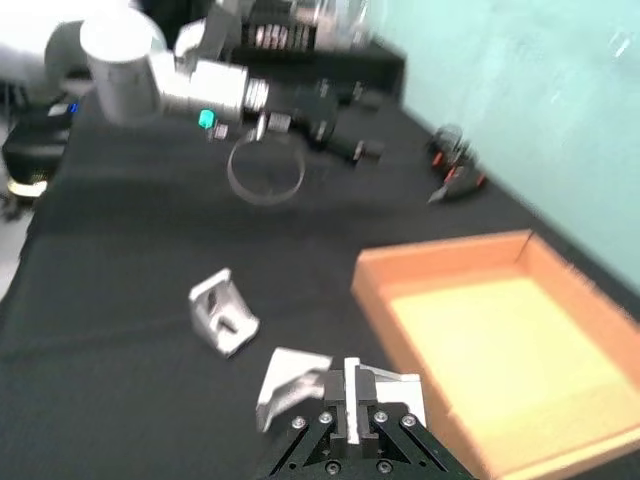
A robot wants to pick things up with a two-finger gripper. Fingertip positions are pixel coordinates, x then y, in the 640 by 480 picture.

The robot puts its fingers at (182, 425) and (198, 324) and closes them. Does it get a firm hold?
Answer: No

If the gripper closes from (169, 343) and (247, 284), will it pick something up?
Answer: Yes

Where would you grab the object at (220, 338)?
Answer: [[184, 335], [242, 295]]

